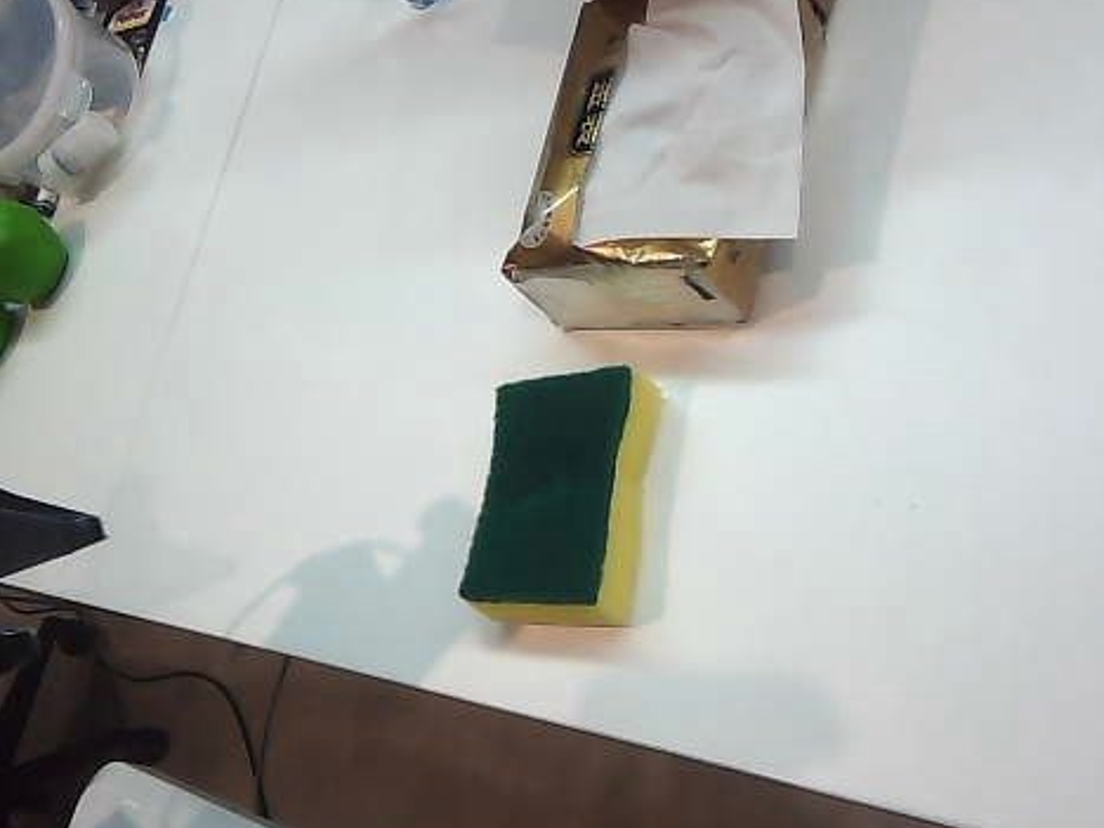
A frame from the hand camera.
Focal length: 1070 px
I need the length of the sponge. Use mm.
106 millimeters

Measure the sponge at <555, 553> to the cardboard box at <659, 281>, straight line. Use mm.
116 millimeters

